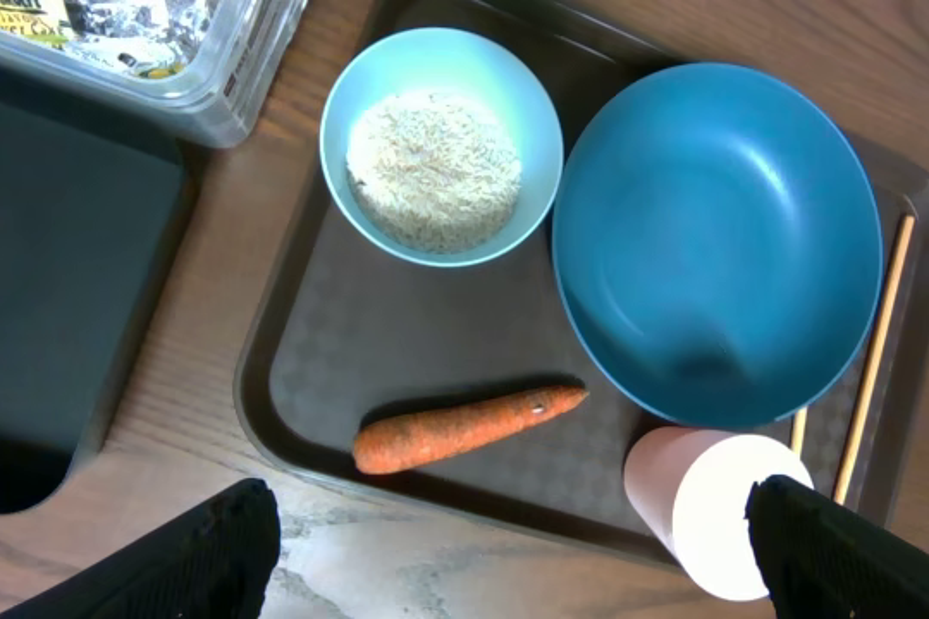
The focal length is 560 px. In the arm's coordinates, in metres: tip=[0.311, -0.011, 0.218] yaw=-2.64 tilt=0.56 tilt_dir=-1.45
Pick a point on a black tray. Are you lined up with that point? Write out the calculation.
Black tray: at (386, 332)
Going straight down, the gripper lands at: (416, 392)
Offset right in the image ≈ -0.018 m
Offset up in the image ≈ 0.032 m
Image right, in the arm's axes = (cos(yaw), sin(yaw)) = (cos(-2.64), sin(-2.64)) = (-0.877, -0.481)
Image up, in the arm's axes = (-sin(yaw), cos(yaw)) = (0.481, -0.877)
Move = offset right · image right + offset up · image up = -0.018 · (-0.877, -0.481) + 0.032 · (0.481, -0.877) = (0.031, -0.019) m
Target = tip + move = (0.311, -0.011) + (0.031, -0.019) = (0.342, -0.030) m
Length of the move = √(0.031² + (-0.019)²) = 0.036 m
Lined up (within 0.02 m)? 0.036 ≥ 0.02, so no
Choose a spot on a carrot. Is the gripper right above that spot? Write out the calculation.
Carrot: at (415, 439)
Going straight down, the gripper lands at: (416, 392)
Offset right in the image ≈ -0.002 m
Offset up in the image ≈ -0.022 m
Image right, in the arm's axes = (cos(yaw), sin(yaw)) = (cos(-2.64), sin(-2.64)) = (-0.877, -0.481)
Image up, in the arm's axes = (-sin(yaw), cos(yaw)) = (0.481, -0.877)
Move = offset right · image right + offset up · image up = -0.002 · (-0.877, -0.481) + (-0.022) · (0.481, -0.877) = (-0.009, 0.020) m
Target = tip + move = (0.311, -0.011) + (-0.009, 0.020) = (0.302, 0.009) m
Length of the move = √((-0.009)² + 0.020²) = 0.022 m
Lined up (within 0.02 m)? 0.022 ≥ 0.02, so no
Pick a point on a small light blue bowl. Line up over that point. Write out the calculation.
Small light blue bowl: at (427, 59)
Going straight down, the gripper lands at: (416, 392)
Offset right in the image ≈ -0.001 m
Offset up in the image ≈ 0.175 m
Image right, in the arm's axes = (cos(yaw), sin(yaw)) = (cos(-2.64), sin(-2.64)) = (-0.877, -0.481)
Image up, in the arm's axes = (-sin(yaw), cos(yaw)) = (0.481, -0.877)
Move = offset right · image right + offset up · image up = -0.001 · (-0.877, -0.481) + 0.175 · (0.481, -0.877) = (0.085, -0.153) m
Target = tip + move = (0.311, -0.011) + (0.085, -0.153) = (0.396, -0.164) m
Length of the move = √(0.085² + (-0.153)²) = 0.175 m
Lined up already (within 0.02 m)? 0.175 ≥ 0.02, so no
